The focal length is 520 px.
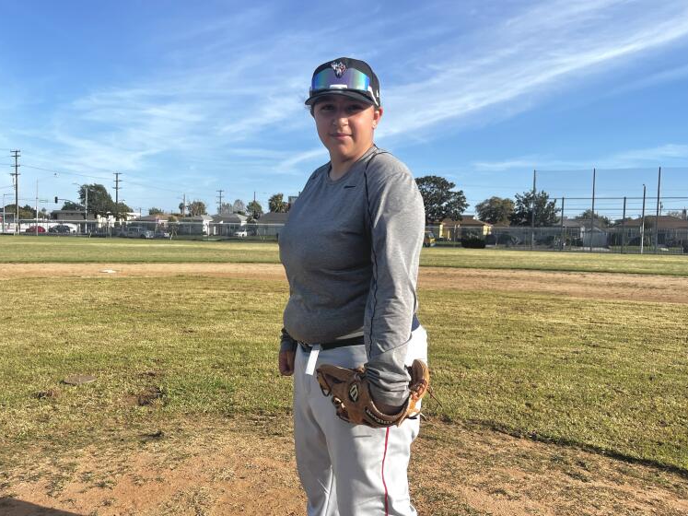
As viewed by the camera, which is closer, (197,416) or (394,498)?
(394,498)

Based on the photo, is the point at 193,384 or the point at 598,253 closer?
the point at 193,384

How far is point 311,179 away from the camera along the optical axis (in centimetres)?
228

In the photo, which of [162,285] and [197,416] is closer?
[197,416]

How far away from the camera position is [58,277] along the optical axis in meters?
13.1

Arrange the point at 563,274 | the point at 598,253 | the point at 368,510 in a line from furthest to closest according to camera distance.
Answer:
the point at 598,253, the point at 563,274, the point at 368,510

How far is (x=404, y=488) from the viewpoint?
1836mm

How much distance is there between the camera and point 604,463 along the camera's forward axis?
348cm

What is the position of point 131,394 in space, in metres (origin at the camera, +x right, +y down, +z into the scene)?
(-1.91, 1.23, 4.61)

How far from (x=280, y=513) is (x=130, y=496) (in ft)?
2.91

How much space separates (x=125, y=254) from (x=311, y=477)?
23449mm

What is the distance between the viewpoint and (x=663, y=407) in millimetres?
4460

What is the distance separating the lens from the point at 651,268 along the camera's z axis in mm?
21440

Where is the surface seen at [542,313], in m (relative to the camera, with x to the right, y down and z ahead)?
(3.54, 0.99, 9.25)

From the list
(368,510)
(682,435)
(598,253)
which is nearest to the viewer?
(368,510)

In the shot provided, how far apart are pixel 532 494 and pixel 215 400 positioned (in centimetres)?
266

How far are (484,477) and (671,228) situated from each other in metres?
48.7

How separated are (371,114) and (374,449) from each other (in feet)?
3.94

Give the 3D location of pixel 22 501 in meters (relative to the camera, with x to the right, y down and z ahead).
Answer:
(-1.79, 1.35, 2.85)

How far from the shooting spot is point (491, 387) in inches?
195

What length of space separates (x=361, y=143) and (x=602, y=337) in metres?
6.61

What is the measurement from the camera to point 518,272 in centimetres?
1846

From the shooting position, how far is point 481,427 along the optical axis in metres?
4.05
